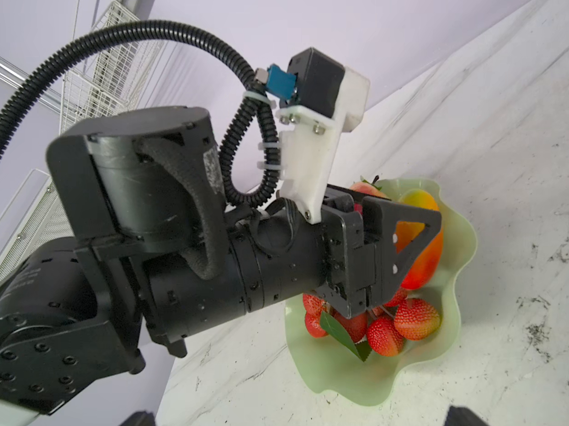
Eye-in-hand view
Q1. Should the strawberry @ x=416, y=319 go left or right if it is to be horizontally centred in this photo?
A1. left

Q2. Can you tell me which way the gripper should slide sideways to line up with the fruit bowl @ x=331, y=367?
A2. right

Q3. Does a forward translation of 30 centimetres leave the gripper's fingertips short of the point level with the strawberry @ x=416, y=319? Write 1 for yes and 0 for no.
A3. 0

